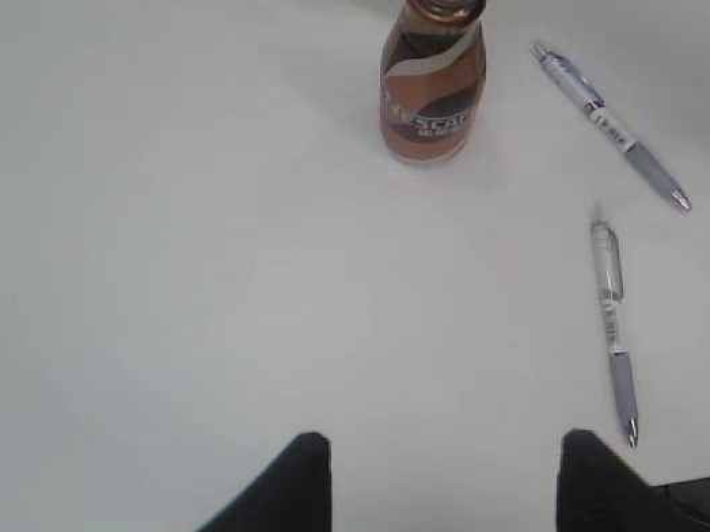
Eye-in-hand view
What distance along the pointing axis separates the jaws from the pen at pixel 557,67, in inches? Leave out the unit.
14.6

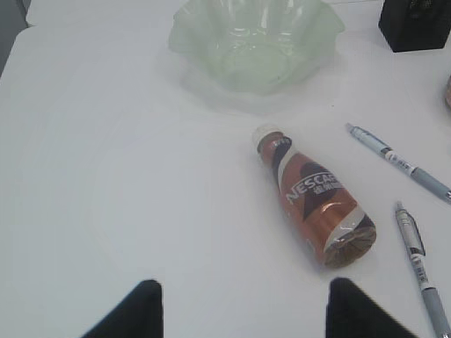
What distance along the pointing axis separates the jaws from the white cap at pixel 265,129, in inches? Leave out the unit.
13.6

